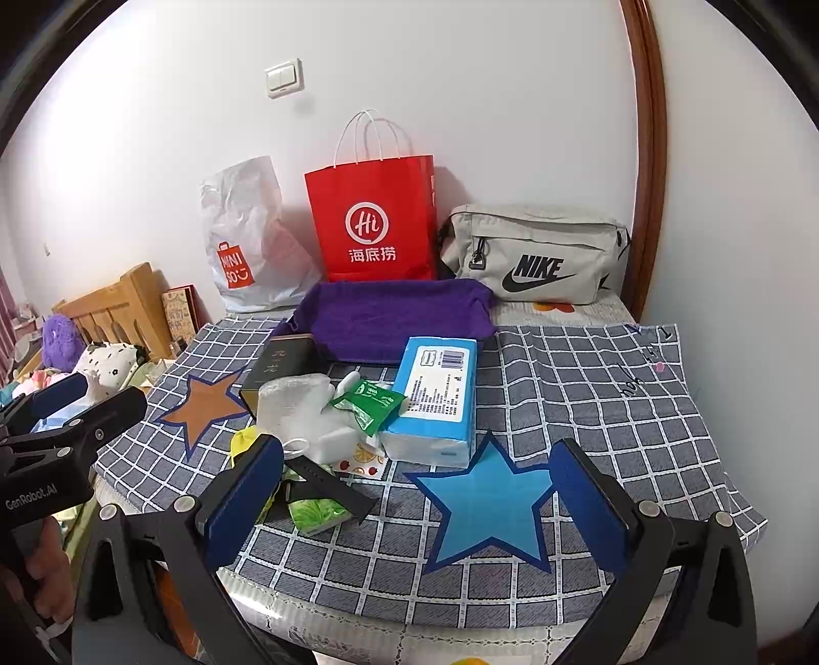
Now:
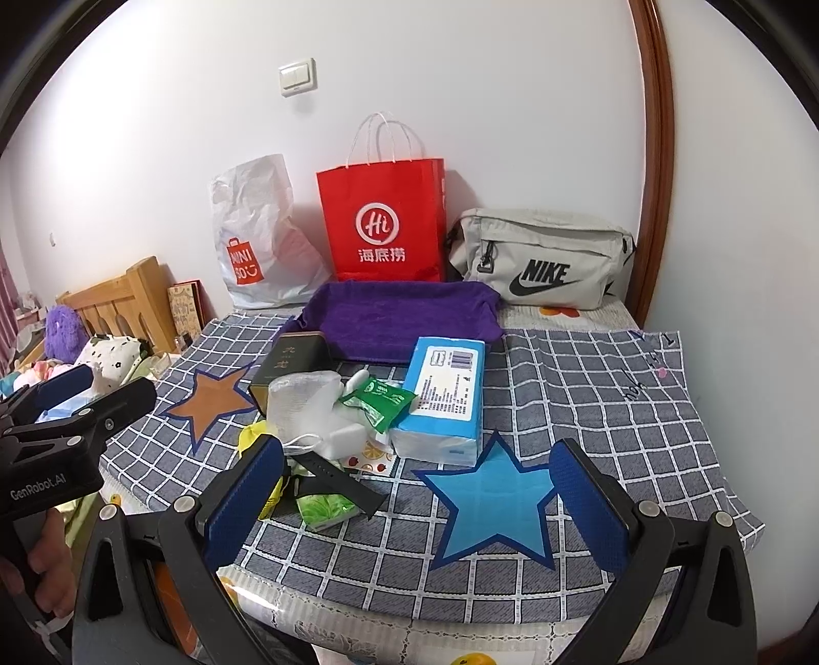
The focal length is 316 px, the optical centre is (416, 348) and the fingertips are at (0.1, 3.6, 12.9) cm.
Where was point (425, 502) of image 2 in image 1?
[417, 505]
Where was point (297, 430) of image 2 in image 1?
[286, 435]
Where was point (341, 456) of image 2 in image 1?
[332, 459]
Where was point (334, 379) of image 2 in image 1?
[323, 382]
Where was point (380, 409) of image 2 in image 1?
[369, 412]
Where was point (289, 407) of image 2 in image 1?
[279, 412]
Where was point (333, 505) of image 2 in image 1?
[325, 510]
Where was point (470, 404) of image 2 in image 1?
[461, 405]
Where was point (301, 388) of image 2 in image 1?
[291, 391]
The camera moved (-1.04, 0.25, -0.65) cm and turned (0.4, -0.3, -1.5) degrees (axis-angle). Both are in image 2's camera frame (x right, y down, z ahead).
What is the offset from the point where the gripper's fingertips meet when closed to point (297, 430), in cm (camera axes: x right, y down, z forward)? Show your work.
In image 1: (286, 435)
Lens distortion: too large to triangulate
Estimated depth ≈ 29.5 cm
Right of the camera ≈ -12.0 cm
Down from the camera ≈ 8.3 cm
From the fingertips = (right, down, depth) − fingertips = (-12.0, 8.3, 29.5) − (0.1, 3.6, 12.9) = (-12.1, 4.7, 16.6) cm
If I closed now, would that point be between the fingertips? no
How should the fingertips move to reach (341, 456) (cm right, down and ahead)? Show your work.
In image 1: (332, 459)
Lens distortion: too large to triangulate
Estimated depth ≈ 29.9 cm
Right of the camera ≈ -7.5 cm
Down from the camera ≈ 10.9 cm
From the fingertips = (right, down, depth) − fingertips = (-7.5, 10.9, 29.9) − (0.1, 3.6, 12.9) = (-7.6, 7.3, 17.0) cm
If I closed now, would that point be between the fingertips? no
